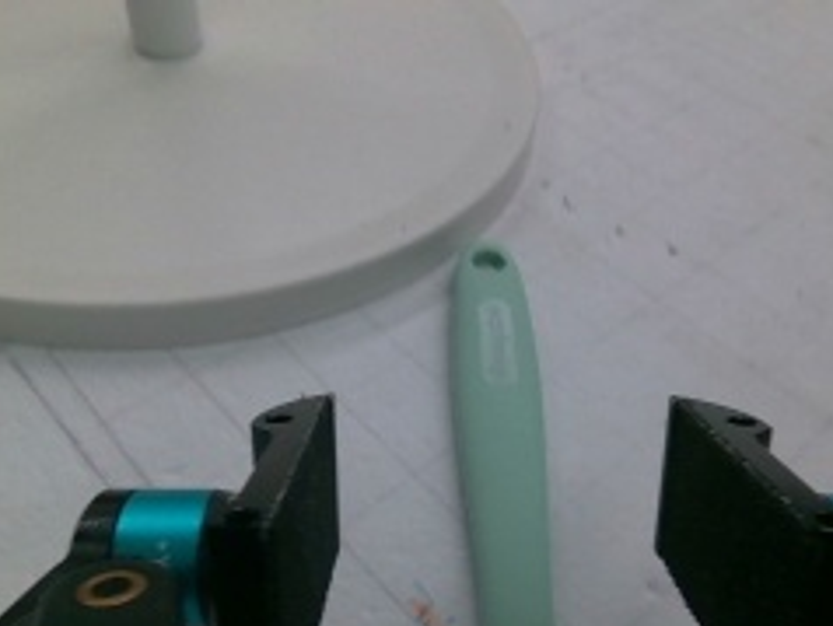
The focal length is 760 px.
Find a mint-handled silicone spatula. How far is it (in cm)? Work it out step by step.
Position in the image: (502, 508)
Edges: (472, 545), (552, 539)
Size in the image = √((552 − 472)² + (545 − 539)²) = 80 px
Real size ≈ 1.5 cm
Distance from the camera = focal length × real size / size in the image = 760 × 1.5 / 80 = 14.2 cm
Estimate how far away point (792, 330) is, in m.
0.18
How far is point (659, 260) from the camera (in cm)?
18.9
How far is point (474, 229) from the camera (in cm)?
18.3
